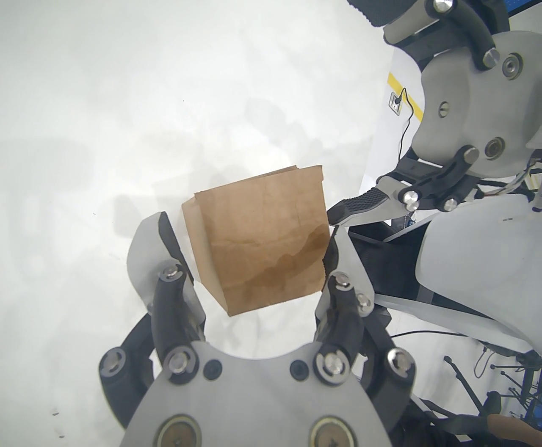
What's the depth to the spot at <417, 328>, in millimetres?
Answer: Around 1482 mm.
closer to camera: the brown carton located at <263, 244> or the spot at <377, 147>?
Answer: the brown carton located at <263, 244>
Now determine: the spot at <151, 108> or the spot at <235, 200>, which is farther from the camera?
Answer: The spot at <151, 108> is the farther one.
How far from the camera would you say the spot at <113, 371> is, in millimetres?
Answer: About 61 mm from the camera.
Range to the spot at <451, 23>, in millimetres?
Answer: Roughly 75 mm.
